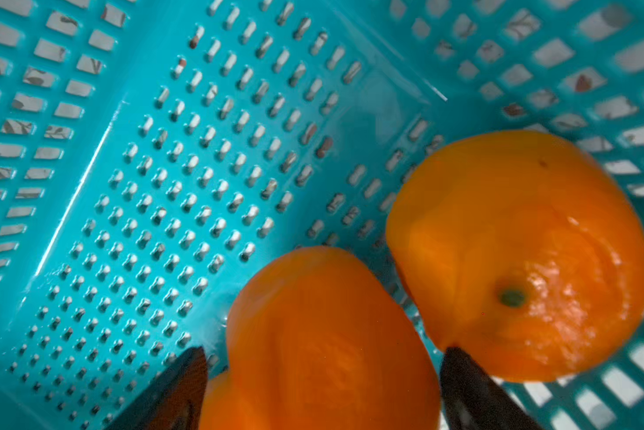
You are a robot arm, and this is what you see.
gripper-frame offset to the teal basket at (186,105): 65 mm to the left, 62 mm up, 74 mm forward.
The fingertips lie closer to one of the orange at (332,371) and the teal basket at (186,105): the orange.
